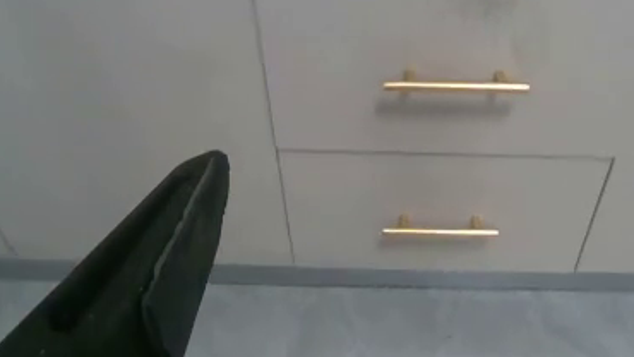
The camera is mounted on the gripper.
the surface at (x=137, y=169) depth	760 mm.
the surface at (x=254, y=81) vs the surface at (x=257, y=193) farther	The surface at (x=257, y=193).
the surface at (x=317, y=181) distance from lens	744 mm.
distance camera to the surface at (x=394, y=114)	658 mm.
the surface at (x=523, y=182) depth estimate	714 mm.
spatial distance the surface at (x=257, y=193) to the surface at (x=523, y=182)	354 mm.
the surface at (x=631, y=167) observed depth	680 mm.
